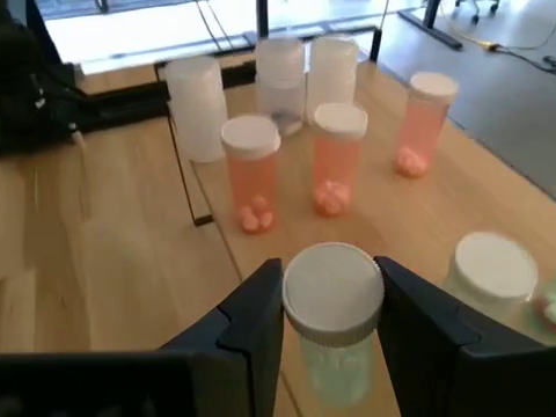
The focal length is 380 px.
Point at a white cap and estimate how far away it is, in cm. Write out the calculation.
Position in the image: (333, 283)
Opposite edges: (333, 242), (333, 345)
Span in the image = 345 - 242 = 103 px
Real span ~ 2.6 cm
Depth = focal length * real span / span in the image = 380 * 2.6 / 103 = 9.6 cm
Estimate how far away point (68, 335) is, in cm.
31.9
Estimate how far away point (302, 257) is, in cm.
9.9
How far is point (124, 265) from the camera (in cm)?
37.0
